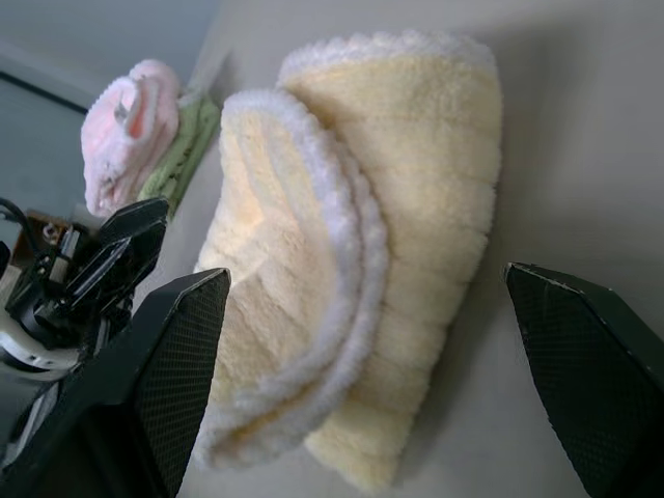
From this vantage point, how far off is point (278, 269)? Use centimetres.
about 12 cm
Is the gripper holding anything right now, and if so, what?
Nothing, it's open
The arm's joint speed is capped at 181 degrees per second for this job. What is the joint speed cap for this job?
181 degrees per second
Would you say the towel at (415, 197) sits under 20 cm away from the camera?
yes
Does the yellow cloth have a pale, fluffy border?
Yes, it does
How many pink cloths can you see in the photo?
There is one pink cloth.
